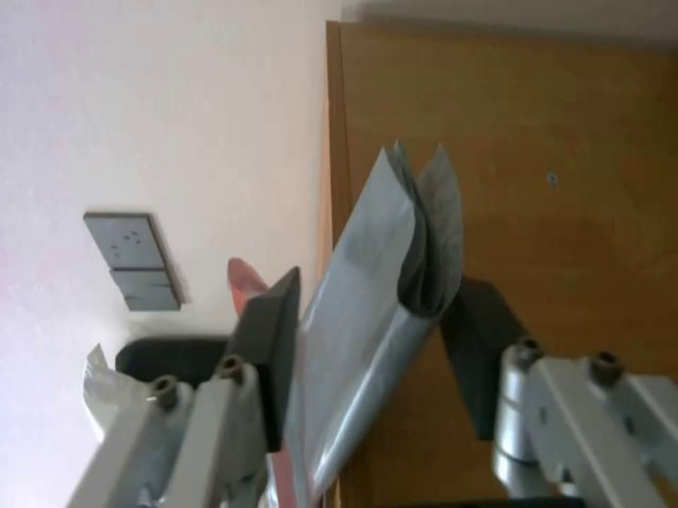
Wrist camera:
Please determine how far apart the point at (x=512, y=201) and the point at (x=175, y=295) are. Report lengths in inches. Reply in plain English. Close to 20.5 inches.
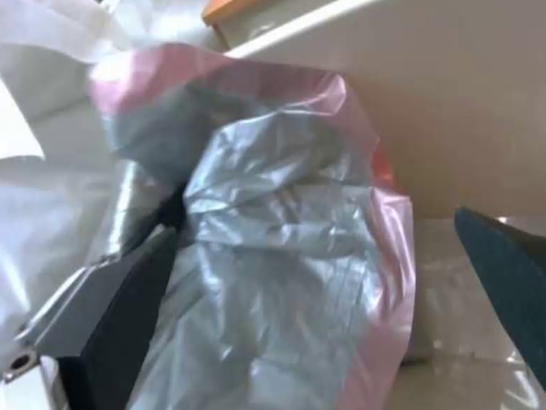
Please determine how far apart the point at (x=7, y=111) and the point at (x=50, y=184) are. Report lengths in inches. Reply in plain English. Close to 3.2 inches.
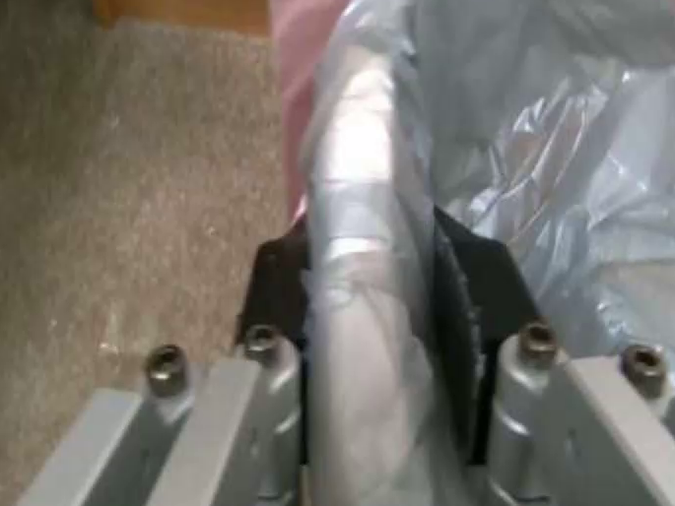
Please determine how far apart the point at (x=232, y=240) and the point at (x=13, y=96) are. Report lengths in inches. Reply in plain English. Close to 8.7 inches.
